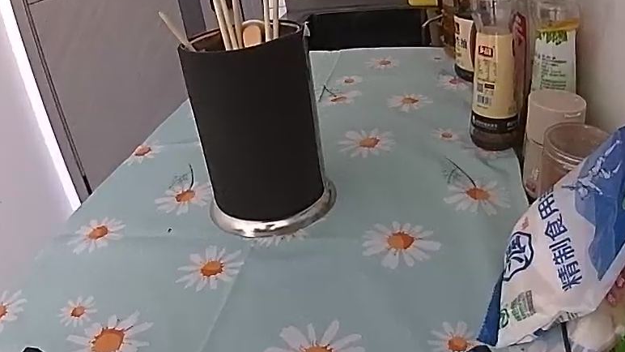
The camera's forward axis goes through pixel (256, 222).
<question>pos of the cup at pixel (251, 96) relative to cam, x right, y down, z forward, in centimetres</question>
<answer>(-0.1, -9.1, 37.0)</answer>
